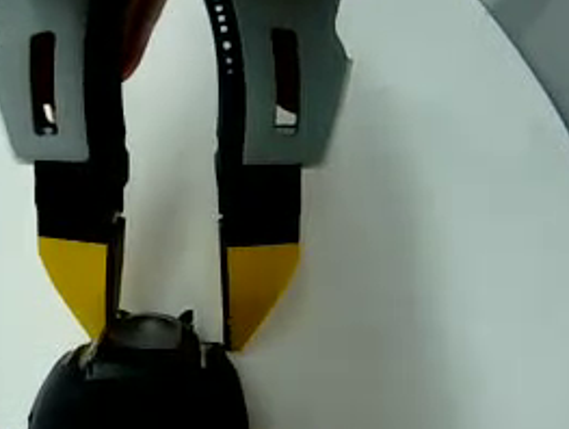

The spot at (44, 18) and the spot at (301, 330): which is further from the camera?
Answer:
The spot at (301, 330)
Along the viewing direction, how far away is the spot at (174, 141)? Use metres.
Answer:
Around 0.204 m
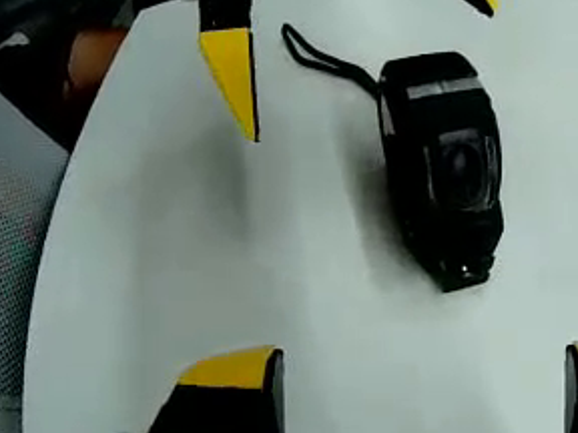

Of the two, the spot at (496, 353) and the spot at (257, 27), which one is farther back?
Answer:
The spot at (257, 27)
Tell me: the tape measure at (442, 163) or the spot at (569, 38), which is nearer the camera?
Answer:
The tape measure at (442, 163)
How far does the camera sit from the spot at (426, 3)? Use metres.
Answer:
Around 0.361 m
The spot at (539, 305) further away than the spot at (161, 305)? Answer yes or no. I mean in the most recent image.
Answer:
No
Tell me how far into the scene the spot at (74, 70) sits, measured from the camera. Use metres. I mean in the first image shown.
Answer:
Around 0.100 m
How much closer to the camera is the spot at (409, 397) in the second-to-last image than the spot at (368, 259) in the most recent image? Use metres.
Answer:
0.057 m
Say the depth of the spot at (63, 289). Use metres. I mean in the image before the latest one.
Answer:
Around 0.127 m
